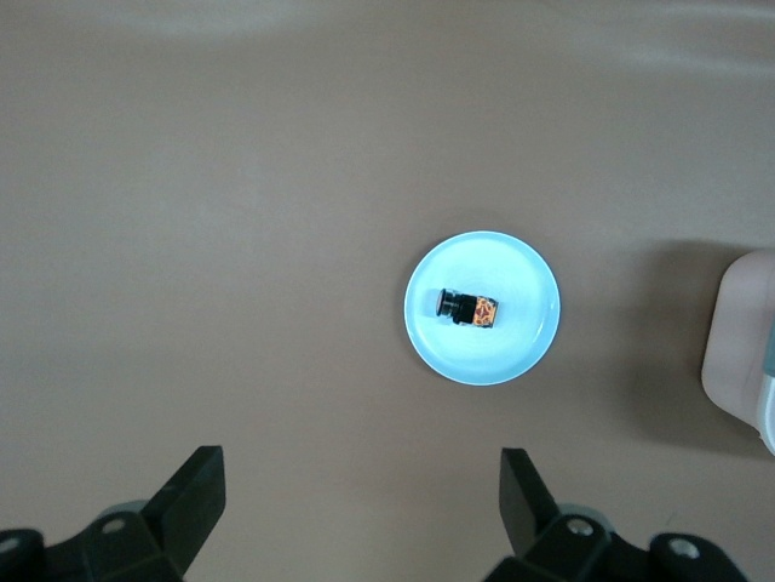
To fit around the blue plate, the fingers should spread 0.184 m.
